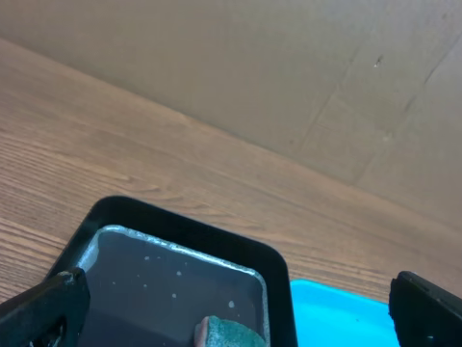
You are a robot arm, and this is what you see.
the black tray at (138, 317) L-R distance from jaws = Left: 0.08 m.
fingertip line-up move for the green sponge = Left: 0.02 m, down: 0.13 m.
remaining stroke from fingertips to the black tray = 0.09 m.
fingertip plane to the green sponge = 0.08 m.
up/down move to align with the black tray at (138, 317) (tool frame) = Down: 0.13 m.
